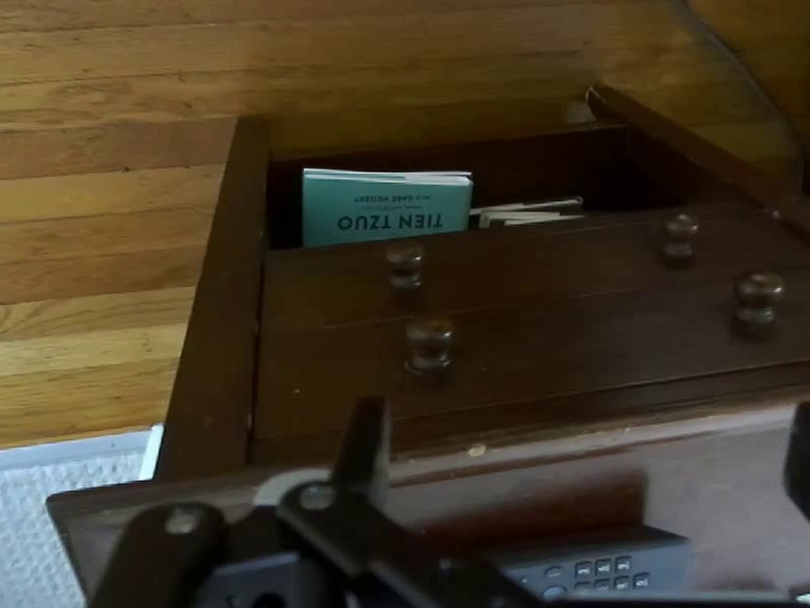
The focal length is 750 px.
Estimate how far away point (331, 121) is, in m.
0.902
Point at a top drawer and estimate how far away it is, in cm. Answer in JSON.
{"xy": [592, 343], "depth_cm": 40.9}
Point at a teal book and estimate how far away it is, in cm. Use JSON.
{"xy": [386, 209], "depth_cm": 71.9}
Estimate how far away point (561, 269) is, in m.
0.494
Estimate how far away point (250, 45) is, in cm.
84.6
